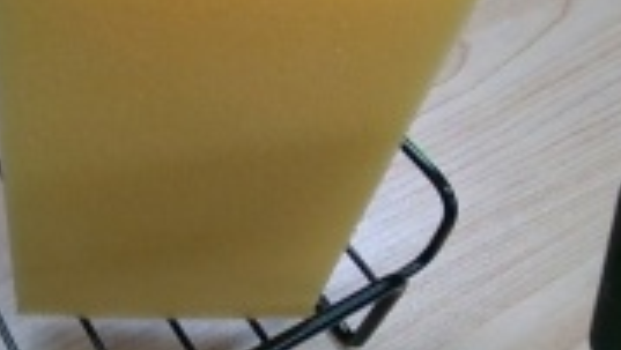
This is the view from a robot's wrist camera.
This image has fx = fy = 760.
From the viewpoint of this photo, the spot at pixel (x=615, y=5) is 14 inches away.
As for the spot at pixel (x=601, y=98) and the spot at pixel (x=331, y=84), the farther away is the spot at pixel (x=601, y=98).
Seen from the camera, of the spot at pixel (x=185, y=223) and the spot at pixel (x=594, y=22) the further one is the spot at pixel (x=594, y=22).
